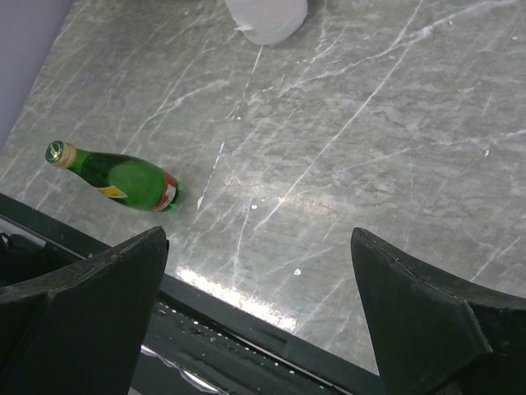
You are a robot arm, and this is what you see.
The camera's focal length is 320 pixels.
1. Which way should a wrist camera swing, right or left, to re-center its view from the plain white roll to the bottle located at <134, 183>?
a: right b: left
b
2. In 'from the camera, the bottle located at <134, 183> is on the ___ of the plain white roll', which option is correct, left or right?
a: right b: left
b
